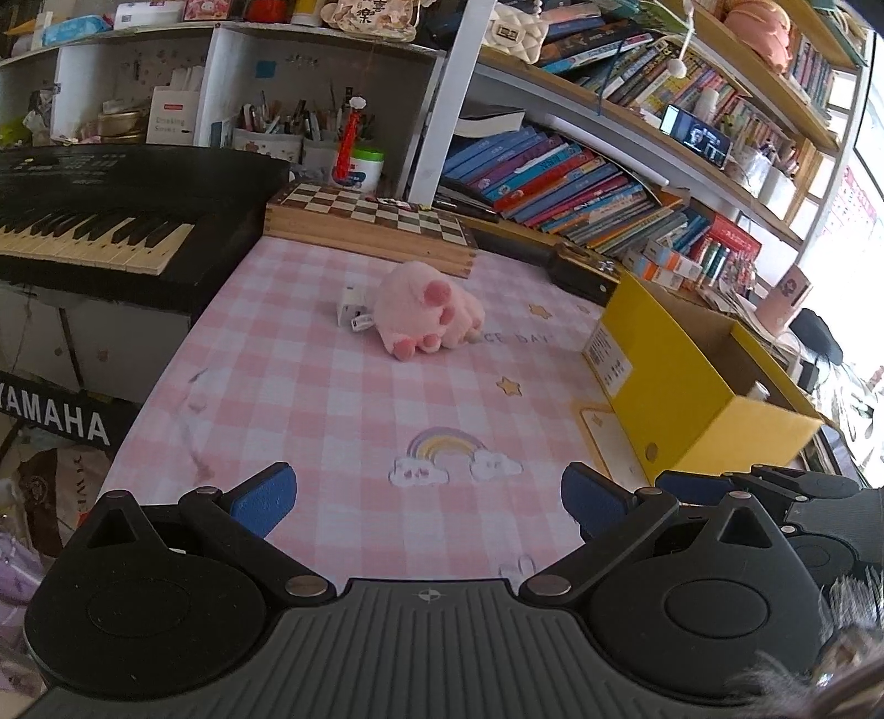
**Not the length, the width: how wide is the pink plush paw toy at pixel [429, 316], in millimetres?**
93 millimetres.

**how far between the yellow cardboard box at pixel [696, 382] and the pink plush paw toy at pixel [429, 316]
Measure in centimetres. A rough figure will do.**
24 centimetres.

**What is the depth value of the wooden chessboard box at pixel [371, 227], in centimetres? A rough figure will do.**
50 centimetres.

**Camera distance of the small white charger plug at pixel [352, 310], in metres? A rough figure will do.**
0.38 metres.

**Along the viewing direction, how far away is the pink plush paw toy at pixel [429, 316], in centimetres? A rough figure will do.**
35 centimetres.

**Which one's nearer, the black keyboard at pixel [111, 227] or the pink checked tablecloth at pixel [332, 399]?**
The pink checked tablecloth.

